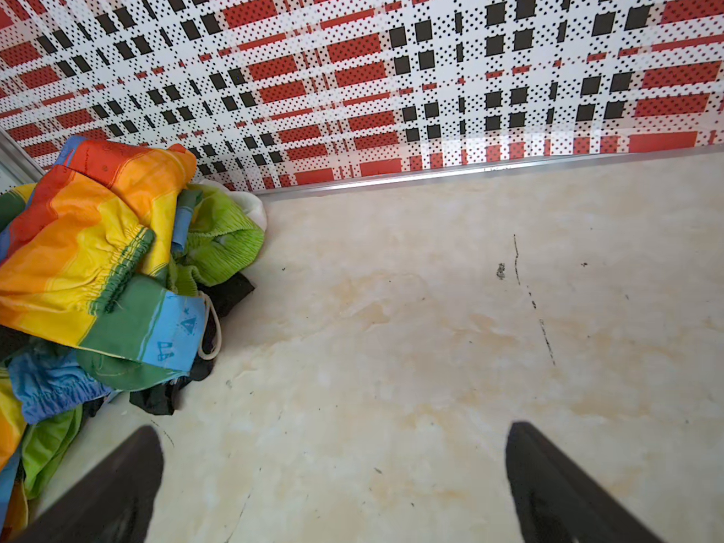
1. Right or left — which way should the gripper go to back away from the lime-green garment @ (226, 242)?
Right.
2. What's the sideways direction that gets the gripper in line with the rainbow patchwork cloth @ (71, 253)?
Left.
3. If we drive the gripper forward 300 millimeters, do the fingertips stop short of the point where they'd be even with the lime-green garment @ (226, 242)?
Yes.
